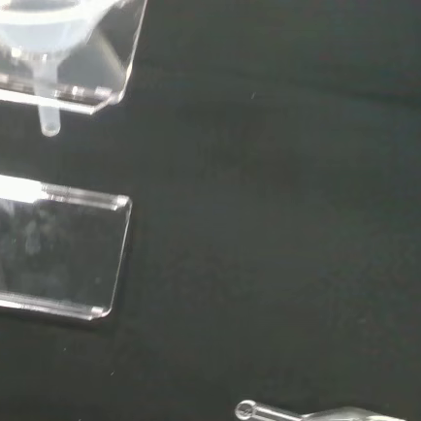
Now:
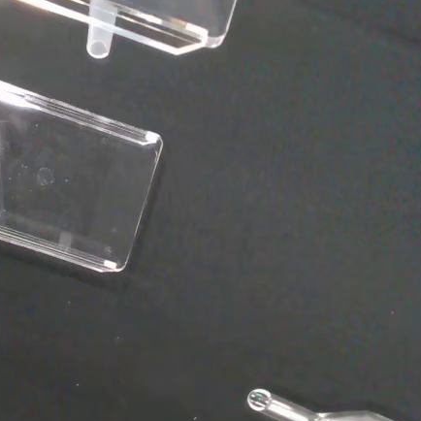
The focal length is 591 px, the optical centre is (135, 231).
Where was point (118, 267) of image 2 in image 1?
[104, 312]
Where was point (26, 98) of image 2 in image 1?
[9, 183]
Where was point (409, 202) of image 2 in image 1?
[360, 222]
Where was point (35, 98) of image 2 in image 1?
[17, 182]
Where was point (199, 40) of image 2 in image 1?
[106, 98]
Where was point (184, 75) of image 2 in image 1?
[144, 145]
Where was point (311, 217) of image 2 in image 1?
[273, 247]
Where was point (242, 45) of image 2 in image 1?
[191, 114]
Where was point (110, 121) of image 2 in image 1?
[83, 192]
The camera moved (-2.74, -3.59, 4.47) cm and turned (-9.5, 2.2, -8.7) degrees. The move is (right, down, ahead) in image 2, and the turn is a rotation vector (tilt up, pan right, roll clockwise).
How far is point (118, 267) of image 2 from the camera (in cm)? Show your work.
Same point in image 1: (104, 312)
Lens distortion: small
Corrected for the turn = (104, 312) rotated by (9.5, -2.2, 8.7) degrees = (77, 207)
Shift in y = 207 - 267 = -60 px
Pixels from centre = 207 - 231 = -24 px
Depth = (focal length * move down - pixels from centre * move ahead) / shift = (591 * (-3.59) - (-24) * 4.47) / (-60) = (-2121.69 - (-107.28)) / (-60) = -2014.41 / (-60) = 33.6 cm
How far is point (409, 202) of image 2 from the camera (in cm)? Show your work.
Same point in image 1: (360, 222)
Lens distortion: small
Corrected for the turn = (360, 222) rotated by (9.5, -2.2, 8.7) degrees = (343, 157)
Shift in x = 343 - 409 = -66 px
Pixels from centre = 343 - 135 = 208 px
Depth = (focal length * move right - pixels from centre * move ahead) / shift = (591 * (-2.74) - 208 * 4.47) / (-66) = (-1619.34 - 929.76) / (-66) = -2549.1 / (-66) = 38.6 cm
